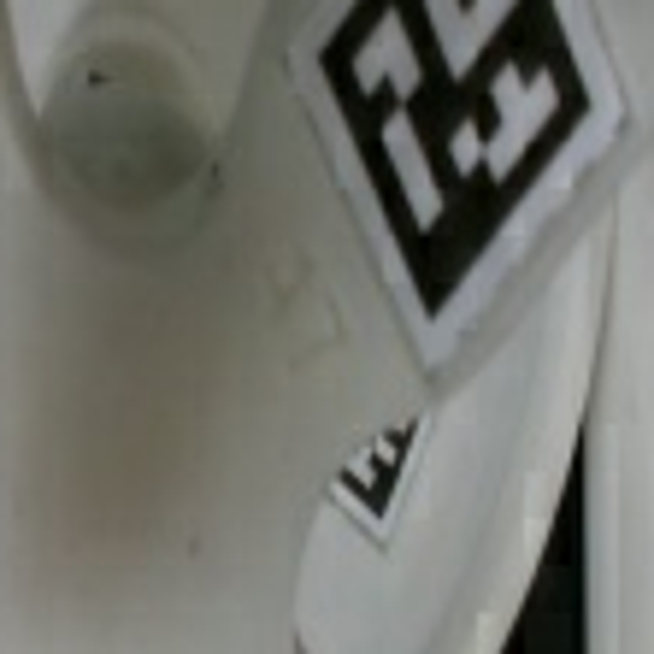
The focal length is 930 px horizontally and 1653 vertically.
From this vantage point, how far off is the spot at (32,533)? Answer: 89 mm
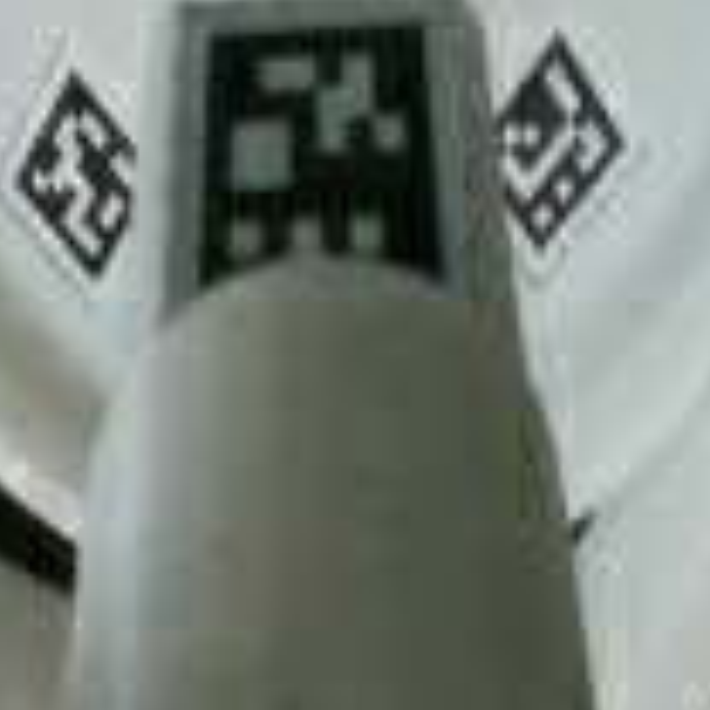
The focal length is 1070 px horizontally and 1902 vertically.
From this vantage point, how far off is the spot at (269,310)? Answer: 85 mm
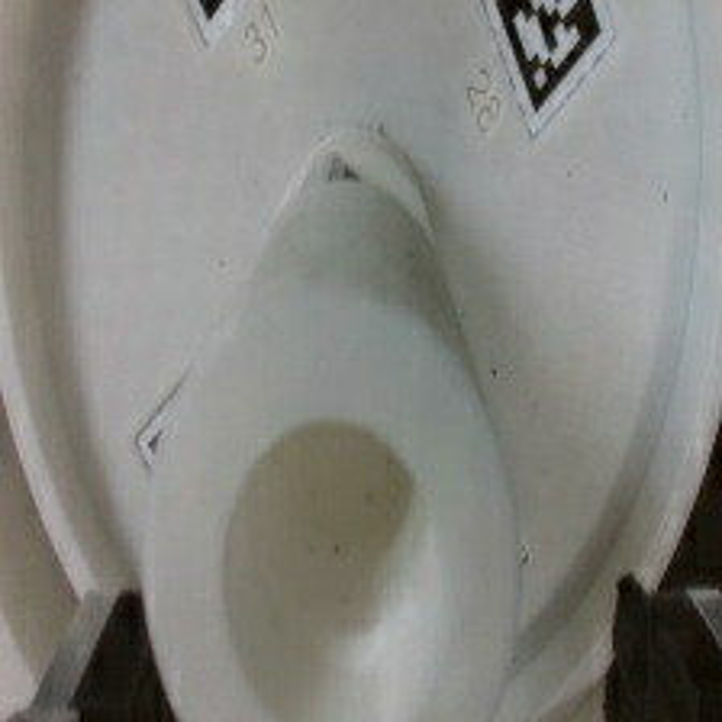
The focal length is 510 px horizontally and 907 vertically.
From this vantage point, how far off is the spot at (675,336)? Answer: 148 mm
